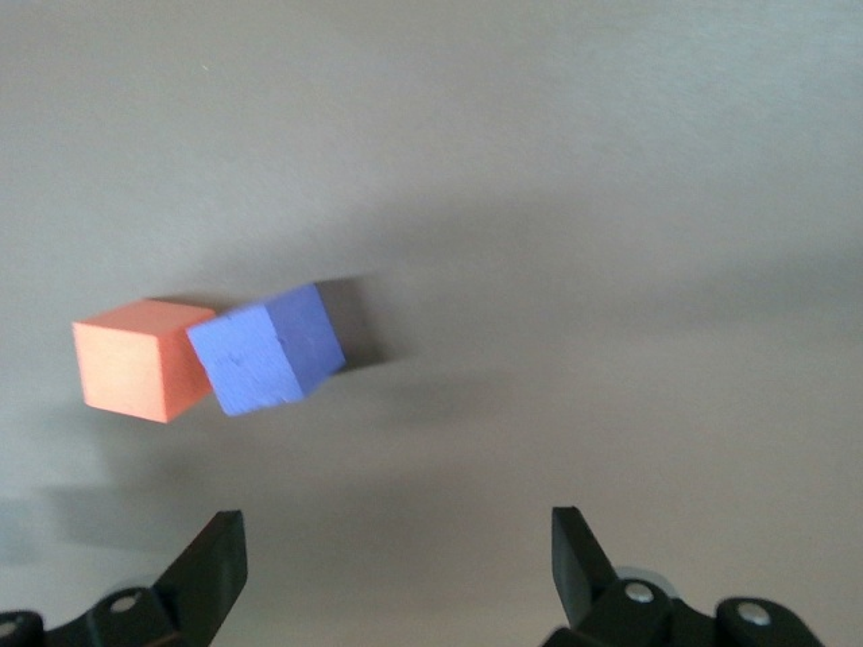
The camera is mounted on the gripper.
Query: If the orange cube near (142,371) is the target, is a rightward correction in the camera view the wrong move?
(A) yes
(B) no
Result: (A)
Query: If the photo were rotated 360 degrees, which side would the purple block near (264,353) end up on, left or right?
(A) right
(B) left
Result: (B)
